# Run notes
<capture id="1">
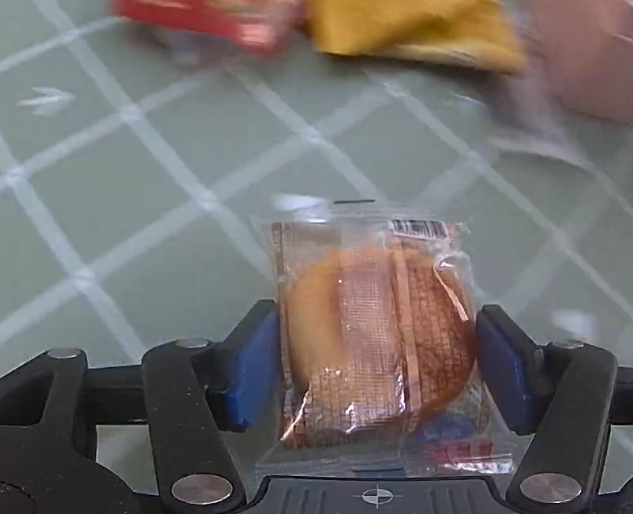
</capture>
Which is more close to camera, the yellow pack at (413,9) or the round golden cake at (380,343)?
round golden cake

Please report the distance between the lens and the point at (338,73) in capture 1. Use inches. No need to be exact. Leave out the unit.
9

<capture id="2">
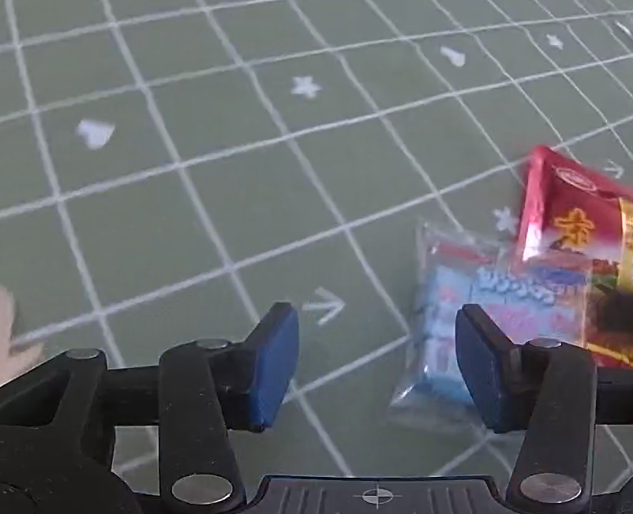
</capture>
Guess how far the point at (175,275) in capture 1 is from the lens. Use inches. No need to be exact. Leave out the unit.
7

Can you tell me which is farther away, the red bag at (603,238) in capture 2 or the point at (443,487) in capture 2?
red bag at (603,238) in capture 2

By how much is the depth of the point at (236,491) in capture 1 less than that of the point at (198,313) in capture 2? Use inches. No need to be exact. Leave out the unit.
5

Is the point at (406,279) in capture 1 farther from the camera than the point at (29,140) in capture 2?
nope

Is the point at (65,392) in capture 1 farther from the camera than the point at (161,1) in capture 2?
nope

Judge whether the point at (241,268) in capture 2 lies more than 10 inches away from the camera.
nope

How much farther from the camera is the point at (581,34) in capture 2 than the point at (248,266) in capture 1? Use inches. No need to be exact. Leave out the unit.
7

